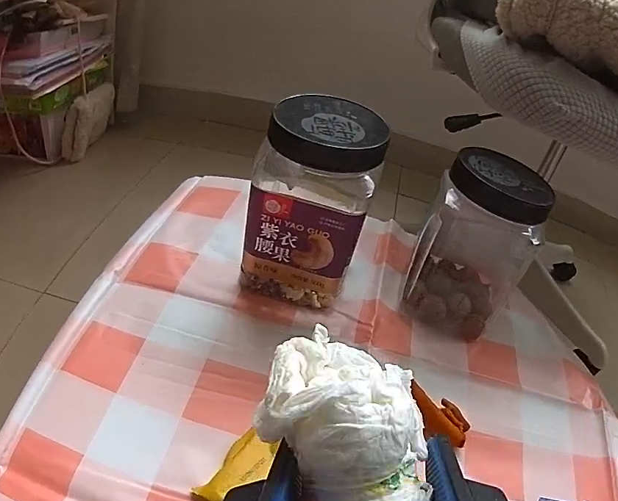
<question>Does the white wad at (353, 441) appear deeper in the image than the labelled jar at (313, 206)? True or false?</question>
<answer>False.</answer>
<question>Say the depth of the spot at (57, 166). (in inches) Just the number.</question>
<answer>40.7</answer>
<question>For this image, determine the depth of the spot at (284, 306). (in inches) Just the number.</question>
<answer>16.1</answer>
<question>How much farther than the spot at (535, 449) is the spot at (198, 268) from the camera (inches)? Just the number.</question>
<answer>4.1</answer>
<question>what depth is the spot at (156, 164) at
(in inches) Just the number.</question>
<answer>42.5</answer>
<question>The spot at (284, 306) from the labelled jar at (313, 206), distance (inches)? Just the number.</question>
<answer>4.4</answer>
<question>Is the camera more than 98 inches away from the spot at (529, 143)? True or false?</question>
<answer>False.</answer>
